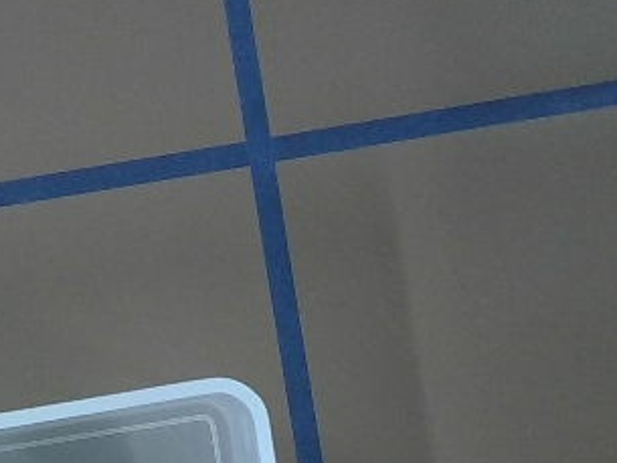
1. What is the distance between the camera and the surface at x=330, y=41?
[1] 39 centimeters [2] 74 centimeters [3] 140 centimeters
1
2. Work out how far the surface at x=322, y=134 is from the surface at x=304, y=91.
2 centimeters
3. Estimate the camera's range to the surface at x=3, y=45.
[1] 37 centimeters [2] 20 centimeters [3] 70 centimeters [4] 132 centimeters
1
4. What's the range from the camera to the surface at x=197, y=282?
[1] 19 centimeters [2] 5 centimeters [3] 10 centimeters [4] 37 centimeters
4
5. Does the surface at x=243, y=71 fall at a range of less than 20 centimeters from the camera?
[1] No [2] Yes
1
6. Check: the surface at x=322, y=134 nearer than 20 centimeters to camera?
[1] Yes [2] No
2
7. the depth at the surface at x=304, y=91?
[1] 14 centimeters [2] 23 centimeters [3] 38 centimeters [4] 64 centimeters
3
